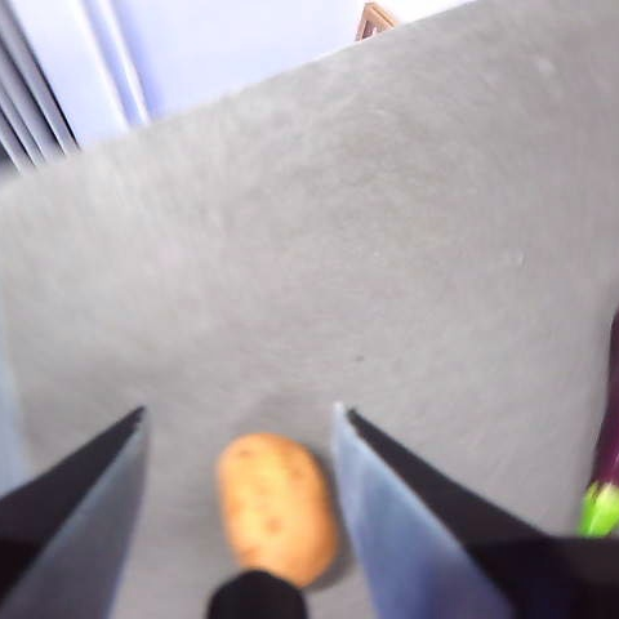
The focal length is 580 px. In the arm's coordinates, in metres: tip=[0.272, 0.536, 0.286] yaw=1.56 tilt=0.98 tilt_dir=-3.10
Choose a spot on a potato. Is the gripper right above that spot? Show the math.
Potato: at (276, 506)
Going straight down, the gripper lands at: (277, 604)
Offset right in the picture ~ 0.001 m
Offset up in the picture ~ 0.043 m
Picture right, in the arm's axes = (cos(yaw), sin(yaw)) = (cos(1.56), sin(1.56)) = (0.011, 1.000)
Picture up, in the arm's axes = (-sin(yaw), cos(yaw)) = (-1.000, 0.011)
Move = offset right * picture right + offset up * picture up = 0.001 * (0.011, 1.000) + 0.043 * (-1.000, 0.011) = (-0.043, 0.001) m
Target = tip + move = (0.272, 0.536) + (-0.043, 0.001) = (0.229, 0.537) m
Distance to move = sqrt((-0.043)**2 + 0.001**2) = 0.043 m
Lined up (within 0.02 m)? 0.043 >= 0.02, so no
